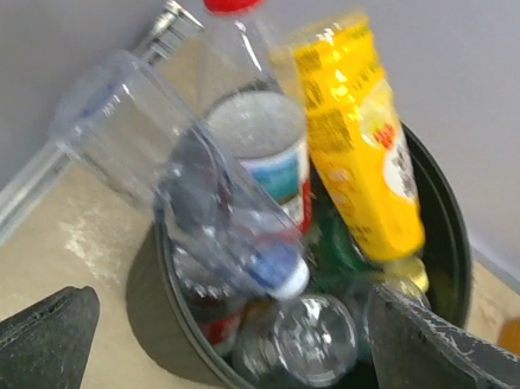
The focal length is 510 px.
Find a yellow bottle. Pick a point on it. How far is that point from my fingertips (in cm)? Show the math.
Where the fingertips would meet: pixel (229, 293), depth ~ 14.8 cm
Yellow bottle: pixel (357, 146), depth ~ 32.8 cm
Ahead = object depth - fingertip depth = 32.8 - 14.8 = 18.0 cm
Right of the fingertips ~ 7.3 cm
Down from the fingertips ~ -6.5 cm
Total distance = sqrt(ahead**2 + right**2 + down**2) = sqrt(18.0**2 + 7.3**2 + (-6.5)**2) = 20.5 cm
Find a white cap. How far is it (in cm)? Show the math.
Position in the image: (291, 287)
Opposite edges: (278, 299), (307, 267)
Span in the image = sqrt((307 - 278)**2 + (299 - 267)**2) = 43 px
Real span ~ 2.7 cm
Depth = focal length * real span / span in the image = 510 * 2.7 / 43 = 32.0 cm
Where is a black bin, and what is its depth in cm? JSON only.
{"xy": [152, 318], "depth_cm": 49.6}
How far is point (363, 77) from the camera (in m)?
0.32
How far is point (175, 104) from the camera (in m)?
0.24
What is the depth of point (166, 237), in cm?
29.0
